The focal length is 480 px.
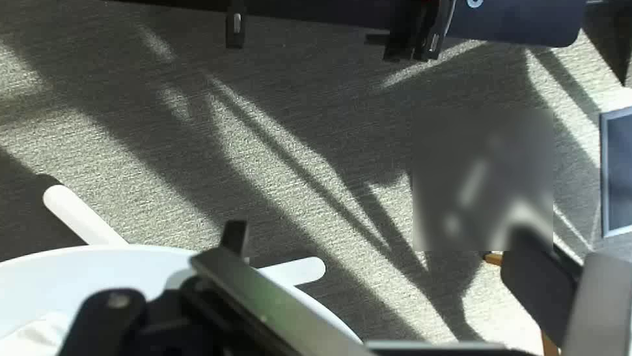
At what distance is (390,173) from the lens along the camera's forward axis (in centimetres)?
152.3

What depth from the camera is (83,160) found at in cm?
132.8

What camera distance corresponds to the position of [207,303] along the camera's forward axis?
0.104m

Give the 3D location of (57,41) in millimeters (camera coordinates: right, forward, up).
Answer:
(-696, 1241, 367)

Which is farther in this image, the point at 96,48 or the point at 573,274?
the point at 96,48

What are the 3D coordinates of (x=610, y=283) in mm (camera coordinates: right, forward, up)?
(73, 123, -26)

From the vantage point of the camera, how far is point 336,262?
1565 mm

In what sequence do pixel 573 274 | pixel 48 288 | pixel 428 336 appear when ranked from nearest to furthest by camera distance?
pixel 573 274, pixel 48 288, pixel 428 336

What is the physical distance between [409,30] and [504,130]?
2.823 feet

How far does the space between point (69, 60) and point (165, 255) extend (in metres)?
0.840

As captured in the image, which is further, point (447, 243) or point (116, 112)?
point (447, 243)

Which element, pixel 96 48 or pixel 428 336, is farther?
pixel 428 336

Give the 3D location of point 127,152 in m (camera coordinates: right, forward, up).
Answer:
(-0.543, 1.345, 0.074)

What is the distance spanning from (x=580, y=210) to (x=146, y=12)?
1.523 metres

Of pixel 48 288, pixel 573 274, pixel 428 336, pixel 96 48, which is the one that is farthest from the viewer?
pixel 428 336

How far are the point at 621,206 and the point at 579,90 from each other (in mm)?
402

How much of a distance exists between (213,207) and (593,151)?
4.108 feet

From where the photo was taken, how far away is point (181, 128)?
1.358 m

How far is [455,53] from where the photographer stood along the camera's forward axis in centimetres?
146.7

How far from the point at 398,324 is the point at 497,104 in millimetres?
800

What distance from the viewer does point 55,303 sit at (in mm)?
665

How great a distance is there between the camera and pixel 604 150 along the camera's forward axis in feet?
5.103

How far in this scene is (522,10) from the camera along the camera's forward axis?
779mm
